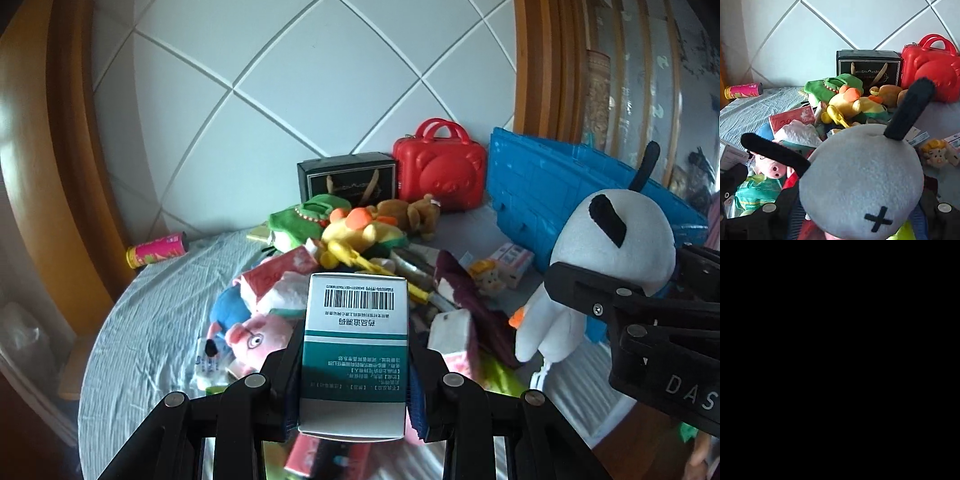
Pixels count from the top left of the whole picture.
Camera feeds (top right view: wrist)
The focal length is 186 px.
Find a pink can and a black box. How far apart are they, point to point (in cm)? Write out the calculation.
Pink can: at (743, 90), depth ≈ 76.1 cm
Black box: at (867, 67), depth ≈ 73.6 cm
Gap in the image plane ≈ 59.0 cm
Depth gap = 76.1 - 73.6 = 2.5 cm
Straight-line distance = √(gap in the image plane² + depth gap²) = √(59.0² + 2.5²) = 59.1 cm
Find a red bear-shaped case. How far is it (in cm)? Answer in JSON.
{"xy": [934, 70], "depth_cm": 68.5}
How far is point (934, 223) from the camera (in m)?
0.071
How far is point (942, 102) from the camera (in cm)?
78.8
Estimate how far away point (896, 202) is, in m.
0.075
